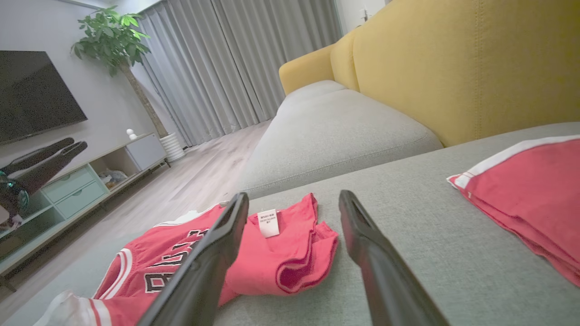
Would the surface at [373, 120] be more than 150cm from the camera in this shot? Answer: No.
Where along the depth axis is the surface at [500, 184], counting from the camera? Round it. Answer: 21cm.
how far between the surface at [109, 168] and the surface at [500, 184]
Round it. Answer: 316cm.
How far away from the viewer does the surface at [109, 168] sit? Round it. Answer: 246cm.
